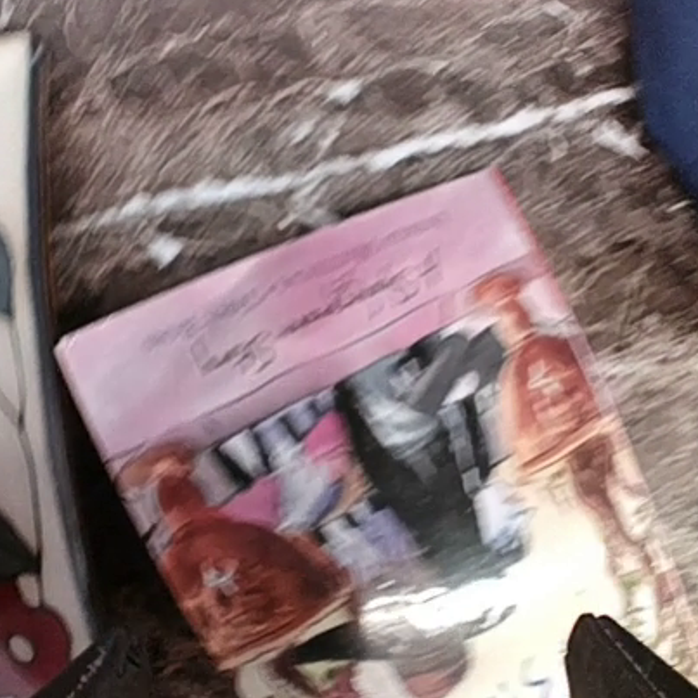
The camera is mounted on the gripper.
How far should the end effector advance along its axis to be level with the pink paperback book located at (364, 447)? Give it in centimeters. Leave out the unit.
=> 5.8
